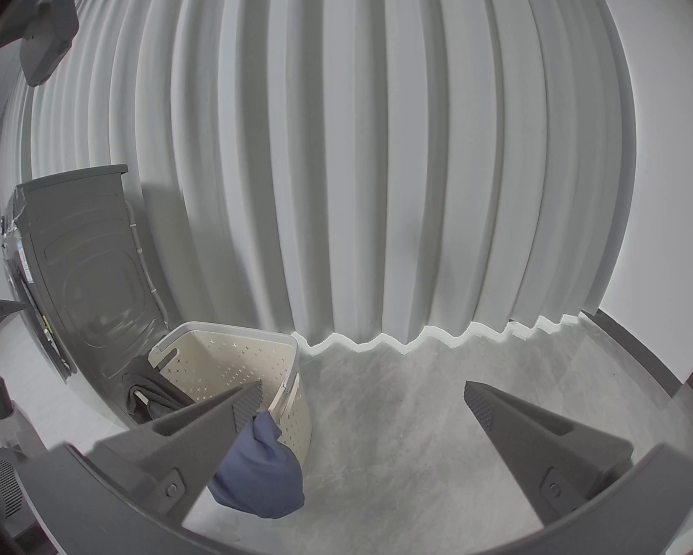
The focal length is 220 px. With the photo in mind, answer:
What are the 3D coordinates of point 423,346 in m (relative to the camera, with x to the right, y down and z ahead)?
(0.336, 0.305, 0.905)

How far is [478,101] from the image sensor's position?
499 mm

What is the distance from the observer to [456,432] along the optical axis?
0.533 metres

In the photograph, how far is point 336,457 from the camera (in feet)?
1.665

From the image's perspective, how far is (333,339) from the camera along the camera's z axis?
0.972 meters

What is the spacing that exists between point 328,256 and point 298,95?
1.785 feet

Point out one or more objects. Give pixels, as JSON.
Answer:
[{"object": "dark baseboard", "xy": [643, 356]}, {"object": "plain white wall", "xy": [675, 204]}]

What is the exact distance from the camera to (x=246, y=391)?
0.095 metres

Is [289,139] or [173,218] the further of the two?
[173,218]

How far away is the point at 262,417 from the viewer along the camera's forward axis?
288 millimetres

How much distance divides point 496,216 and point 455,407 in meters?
0.703

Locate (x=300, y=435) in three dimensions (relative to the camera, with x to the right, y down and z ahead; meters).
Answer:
(-0.116, 0.387, 0.462)

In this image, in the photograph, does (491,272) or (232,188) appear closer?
(232,188)

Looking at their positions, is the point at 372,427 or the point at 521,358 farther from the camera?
the point at 521,358

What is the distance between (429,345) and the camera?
907 millimetres

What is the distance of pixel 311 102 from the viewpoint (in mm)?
555

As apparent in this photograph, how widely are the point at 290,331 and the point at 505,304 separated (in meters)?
0.964

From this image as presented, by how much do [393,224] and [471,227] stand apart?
0.915ft
